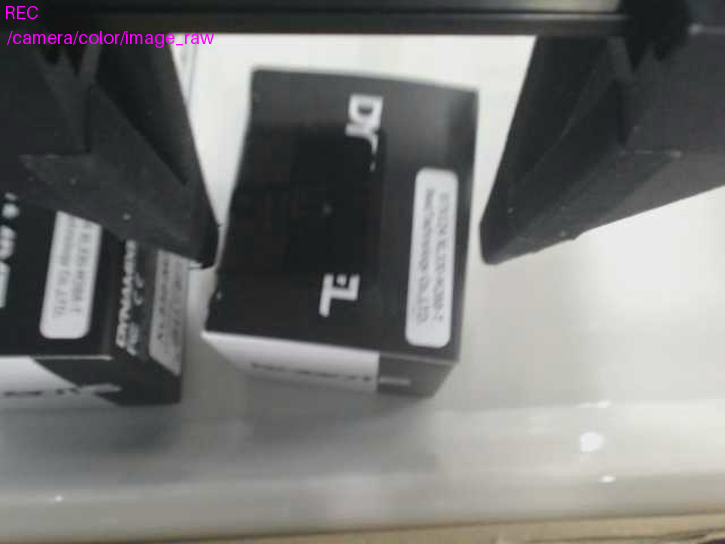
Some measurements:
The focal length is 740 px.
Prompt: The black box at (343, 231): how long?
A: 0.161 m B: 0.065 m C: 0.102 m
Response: B

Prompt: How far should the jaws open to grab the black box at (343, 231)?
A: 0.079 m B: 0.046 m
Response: B

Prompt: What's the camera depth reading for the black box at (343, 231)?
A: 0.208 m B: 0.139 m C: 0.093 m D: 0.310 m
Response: B

